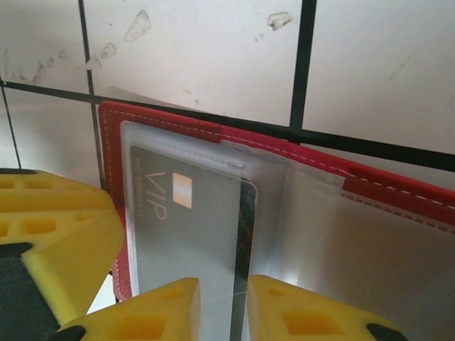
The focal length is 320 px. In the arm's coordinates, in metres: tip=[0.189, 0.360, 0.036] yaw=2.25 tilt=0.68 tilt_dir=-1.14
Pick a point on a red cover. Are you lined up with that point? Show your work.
Red cover: at (409, 192)
Going straight down, the gripper lands at: (244, 274)
Offset right in the image ≈ 0.040 m
Offset up in the image ≈ 0.034 m
Image right, in the arm's axes = (cos(yaw), sin(yaw)) = (cos(2.25), sin(2.25)) = (-0.628, 0.778)
Image up, in the arm's axes = (-sin(yaw), cos(yaw)) = (-0.778, -0.628)
Move = offset right × image right + offset up × image up = 0.040 × (-0.628, 0.778) + 0.034 × (-0.778, -0.628) = (-0.052, 0.010) m
New position = tip + move = (0.189, 0.360) + (-0.052, 0.010) = (0.137, 0.370) m
Length of the move = √((-0.052)² + 0.010²) = 0.053 m
Lined up (within 0.02 m)? 0.053 ≥ 0.02, so no
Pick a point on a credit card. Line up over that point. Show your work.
Credit card: at (192, 229)
Going straight down, the gripper lands at: (244, 274)
Offset right in the image ≈ -0.021 m
Offset up in the image ≈ 0.011 m
Image right, in the arm's axes = (cos(yaw), sin(yaw)) = (cos(2.25), sin(2.25)) = (-0.628, 0.778)
Image up, in the arm's axes = (-sin(yaw), cos(yaw)) = (-0.778, -0.628)
Move = offset right × image right + offset up × image up = -0.021 × (-0.628, 0.778) + 0.011 × (-0.778, -0.628) = (0.005, -0.023) m
New position = tip + move = (0.189, 0.360) + (0.005, -0.023) = (0.194, 0.337) m
Length of the move = √(0.005² + (-0.023)²) = 0.024 m
Lined up already (within 0.02 m)? 0.024 ≥ 0.02, so no
